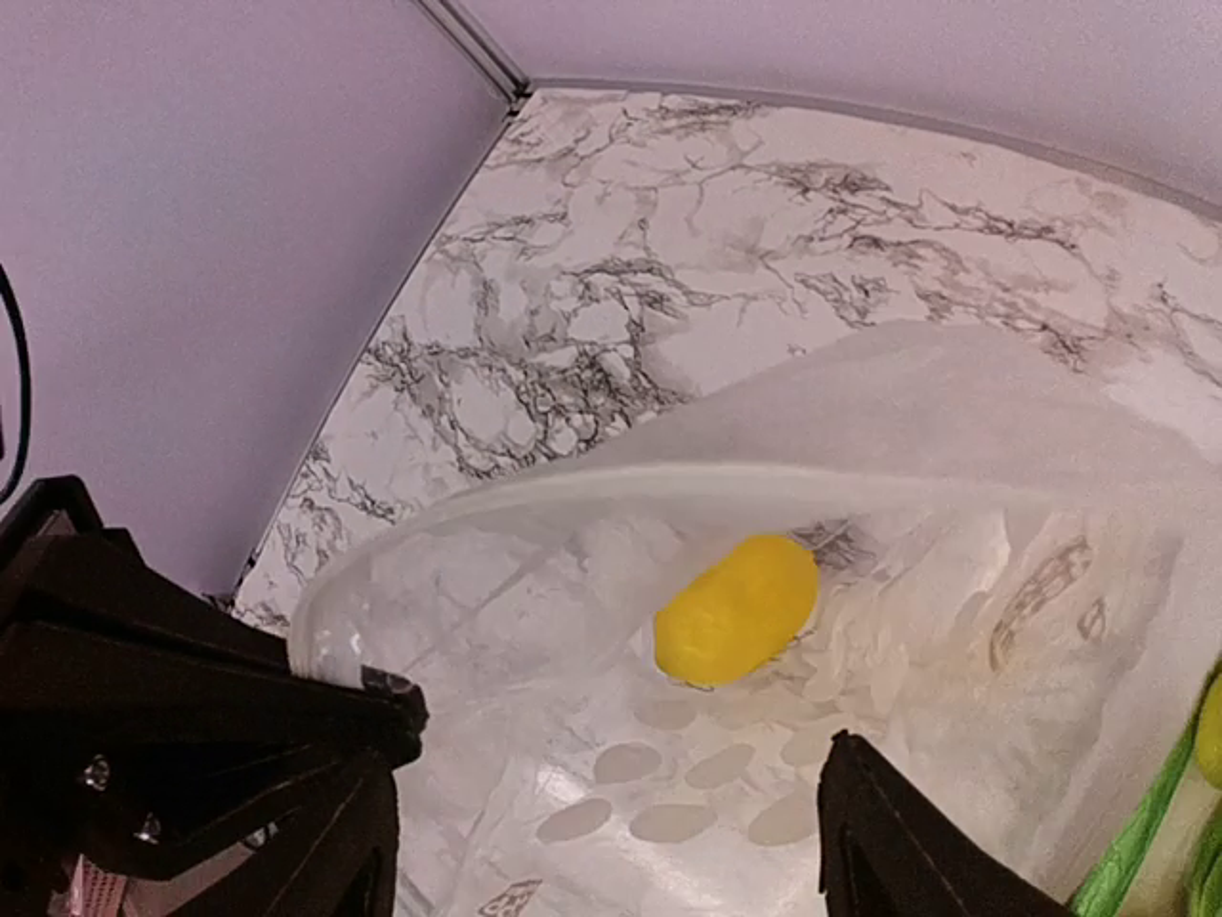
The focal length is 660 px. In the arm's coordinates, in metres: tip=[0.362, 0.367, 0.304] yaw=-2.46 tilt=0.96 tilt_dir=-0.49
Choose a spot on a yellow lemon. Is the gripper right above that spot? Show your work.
Yellow lemon: at (749, 602)
Where the gripper would land: (849, 722)
Gap right in the picture ≈ -0.024 m
Gap up in the picture ≈ 0.058 m
Picture right, in the arm's axes = (cos(yaw), sin(yaw)) = (cos(-2.46), sin(-2.46)) = (-0.777, -0.630)
Picture up, in the arm's axes = (-sin(yaw), cos(yaw)) = (0.630, -0.777)
Move = gap right × picture right + gap up × picture up = -0.024 × (-0.777, -0.630) + 0.058 × (0.630, -0.777) = (0.055, -0.030) m
New position = tip + move = (0.362, 0.367) + (0.055, -0.030) = (0.417, 0.337) m
Length of the move = √(0.055² + (-0.030)²) = 0.063 m
Lined up (within 0.02 m)? 0.063 ≥ 0.02, so no
